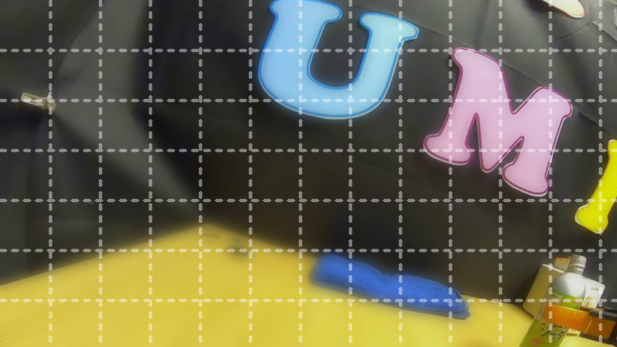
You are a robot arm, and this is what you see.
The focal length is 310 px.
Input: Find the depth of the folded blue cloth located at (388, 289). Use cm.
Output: 58.5 centimetres
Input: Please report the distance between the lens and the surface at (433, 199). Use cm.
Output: 68.6 centimetres
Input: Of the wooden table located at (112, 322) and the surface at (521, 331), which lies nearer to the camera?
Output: the wooden table located at (112, 322)
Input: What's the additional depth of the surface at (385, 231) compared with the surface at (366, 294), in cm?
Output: 16.3 centimetres
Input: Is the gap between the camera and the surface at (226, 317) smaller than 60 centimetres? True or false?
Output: true
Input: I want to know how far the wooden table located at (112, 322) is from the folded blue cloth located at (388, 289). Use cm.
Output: 52.9 centimetres
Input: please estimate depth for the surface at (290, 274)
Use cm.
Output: 59.5 centimetres
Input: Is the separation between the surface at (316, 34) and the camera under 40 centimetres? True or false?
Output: false
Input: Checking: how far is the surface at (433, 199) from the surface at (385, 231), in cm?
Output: 14.8 centimetres
